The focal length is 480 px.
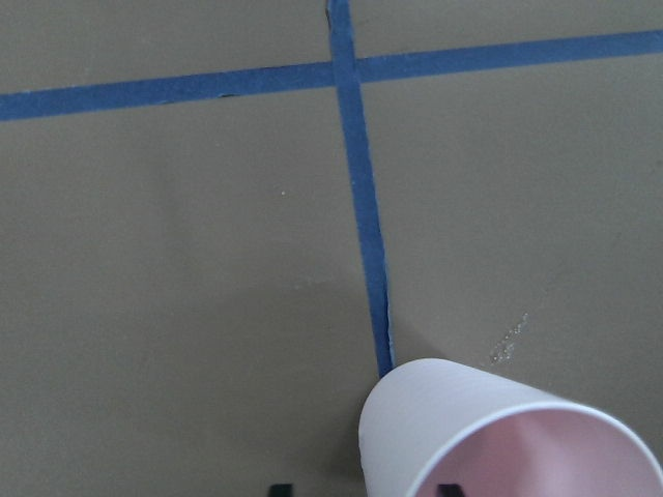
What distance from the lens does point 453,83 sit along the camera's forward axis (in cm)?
20.3

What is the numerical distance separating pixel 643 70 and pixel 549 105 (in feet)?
0.161

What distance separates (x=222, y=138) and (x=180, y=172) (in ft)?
0.069

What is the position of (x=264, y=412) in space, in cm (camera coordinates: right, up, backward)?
(-2.7, -6.6, -19.6)

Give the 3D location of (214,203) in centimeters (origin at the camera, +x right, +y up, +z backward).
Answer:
(-4.6, 1.9, -19.1)

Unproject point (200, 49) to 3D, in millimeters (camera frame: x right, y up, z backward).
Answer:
(-52, 79, -189)

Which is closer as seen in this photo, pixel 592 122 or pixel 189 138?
pixel 189 138

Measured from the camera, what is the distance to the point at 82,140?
7.25 inches

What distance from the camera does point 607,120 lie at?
213 millimetres

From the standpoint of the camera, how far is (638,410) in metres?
0.218

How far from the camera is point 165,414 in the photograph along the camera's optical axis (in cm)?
19.0

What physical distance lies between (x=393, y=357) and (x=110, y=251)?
12.1cm

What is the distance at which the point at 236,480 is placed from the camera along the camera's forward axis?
195 mm

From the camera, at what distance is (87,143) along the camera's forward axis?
18.4 cm

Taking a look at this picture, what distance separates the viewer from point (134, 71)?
0.186m

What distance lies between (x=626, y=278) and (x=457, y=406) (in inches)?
4.71

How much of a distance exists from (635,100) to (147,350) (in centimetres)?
23.5

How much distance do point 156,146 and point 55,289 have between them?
67 mm

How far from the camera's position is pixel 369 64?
198mm

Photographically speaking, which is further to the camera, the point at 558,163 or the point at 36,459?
the point at 558,163

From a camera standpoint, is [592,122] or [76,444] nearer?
[76,444]
